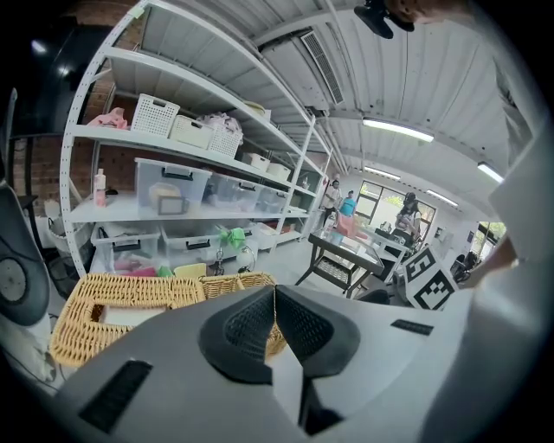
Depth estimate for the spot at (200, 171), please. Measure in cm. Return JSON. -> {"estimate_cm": 65}
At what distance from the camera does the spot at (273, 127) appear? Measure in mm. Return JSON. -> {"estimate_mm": 996}
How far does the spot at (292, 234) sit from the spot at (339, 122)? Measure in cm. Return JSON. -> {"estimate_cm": 270}
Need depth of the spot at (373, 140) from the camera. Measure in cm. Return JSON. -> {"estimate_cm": 238}
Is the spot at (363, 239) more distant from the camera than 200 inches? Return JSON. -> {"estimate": false}
